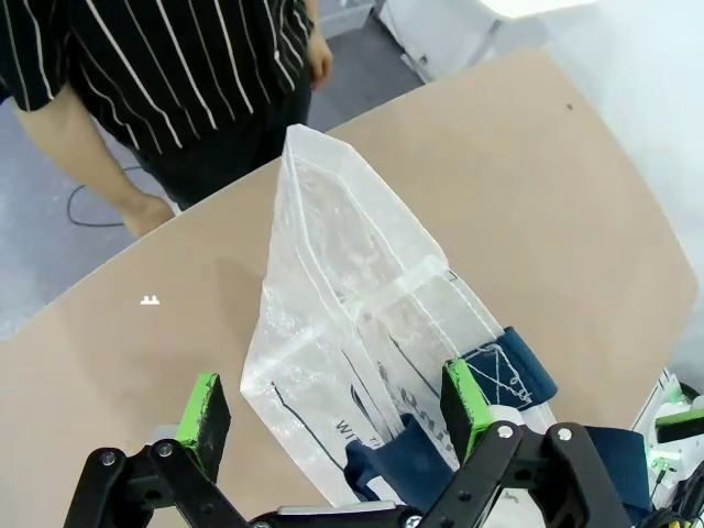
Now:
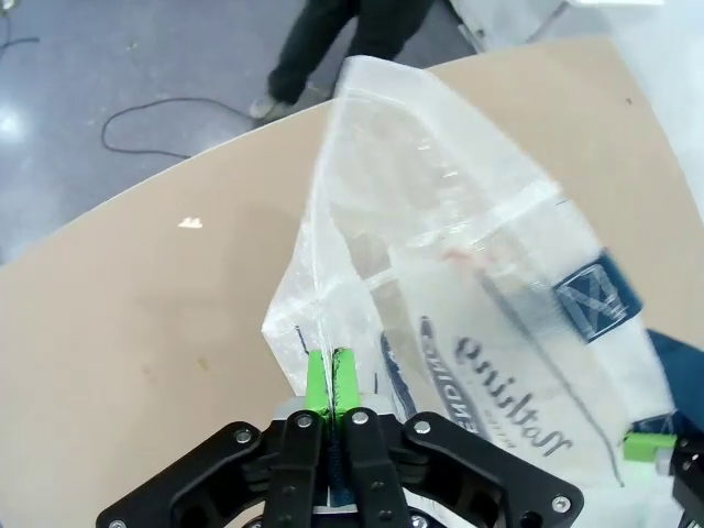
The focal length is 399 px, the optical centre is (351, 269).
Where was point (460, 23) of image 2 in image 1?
[402, 53]
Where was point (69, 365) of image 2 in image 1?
[57, 449]
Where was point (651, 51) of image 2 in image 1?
[592, 49]
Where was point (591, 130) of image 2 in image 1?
[533, 147]
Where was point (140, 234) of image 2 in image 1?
[104, 320]
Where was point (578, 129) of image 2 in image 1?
[519, 149]
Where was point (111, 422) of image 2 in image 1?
hidden
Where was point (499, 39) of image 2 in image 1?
[442, 62]
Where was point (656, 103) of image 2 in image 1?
[604, 101]
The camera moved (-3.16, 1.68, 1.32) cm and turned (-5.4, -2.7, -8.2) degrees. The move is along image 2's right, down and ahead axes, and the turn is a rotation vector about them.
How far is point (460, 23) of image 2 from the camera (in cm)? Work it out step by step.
Match in image 1: (402, 53)
Lens distortion: too large to triangulate
Depth by eye: about 155.9 cm
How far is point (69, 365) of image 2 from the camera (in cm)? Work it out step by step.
Match in image 1: (57, 449)
Lens distortion: too large to triangulate
Depth by eye: about 32.5 cm
